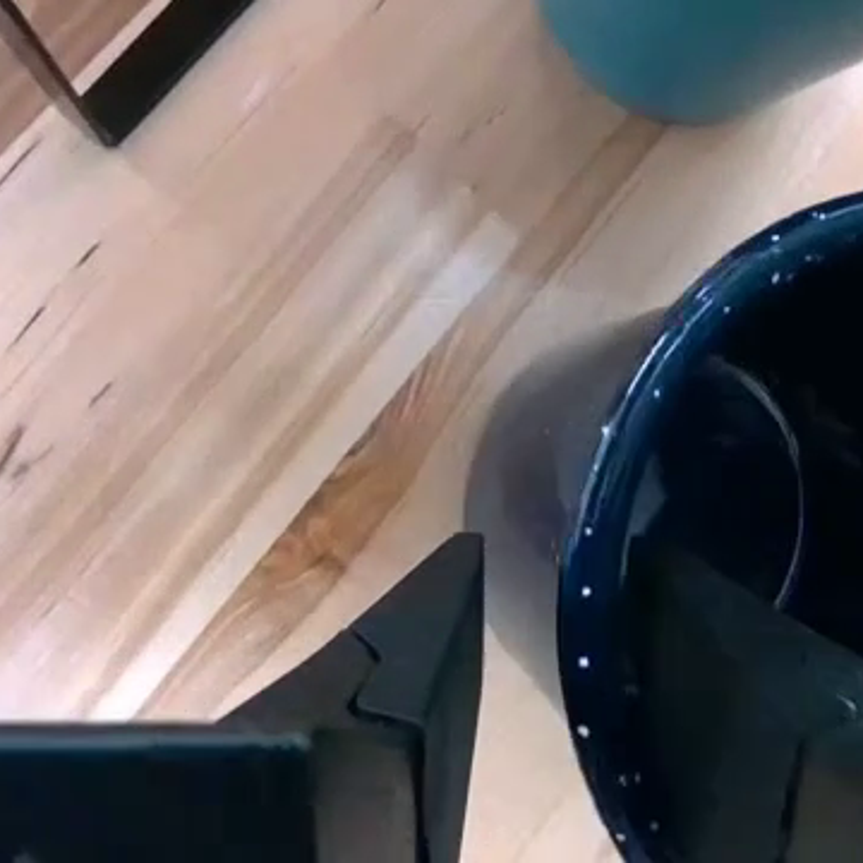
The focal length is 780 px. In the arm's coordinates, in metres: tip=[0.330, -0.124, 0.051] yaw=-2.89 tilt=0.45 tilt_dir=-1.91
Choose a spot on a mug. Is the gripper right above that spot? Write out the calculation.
Mug: at (732, 660)
Where the gripper would land: (460, 525)
Gap right in the image ≈ 0.000 m
Gap up in the image ≈ -0.002 m
Image right, in the arm's axes = (cos(yaw), sin(yaw)) = (cos(-2.89), sin(-2.89)) = (-0.969, -0.249)
Image up, in the arm's axes = (-sin(yaw), cos(yaw)) = (0.249, -0.969)
Move = gap right × image right + gap up × image up = 0.000 × (-0.969, -0.249) + (-0.002) × (0.249, -0.969) = (0.000, 0.002) m
New position = tip + move = (0.330, -0.124) + (0.000, 0.002) = (0.330, -0.122) m
Distance to move = √(0.000² + 0.002²) = 0.002 m
Lined up (within 0.02 m)? 0.002 < 0.02, so yes
